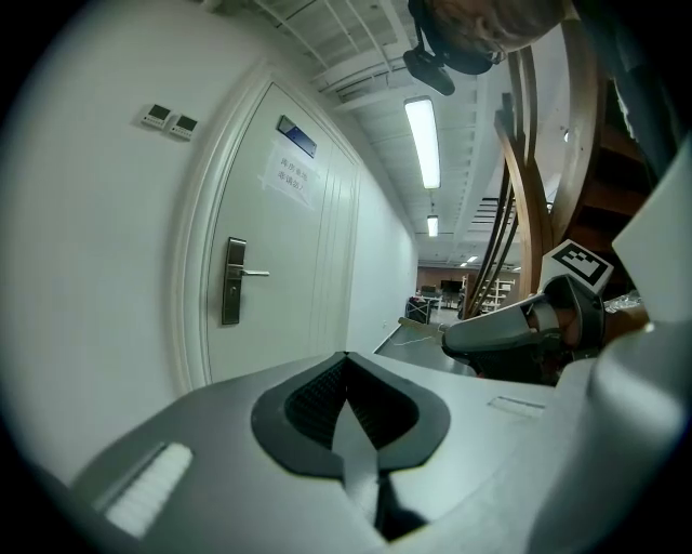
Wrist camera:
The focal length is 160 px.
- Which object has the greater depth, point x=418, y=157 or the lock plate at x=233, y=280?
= point x=418, y=157
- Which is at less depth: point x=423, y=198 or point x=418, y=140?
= point x=418, y=140
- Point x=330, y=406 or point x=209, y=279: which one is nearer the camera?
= point x=330, y=406
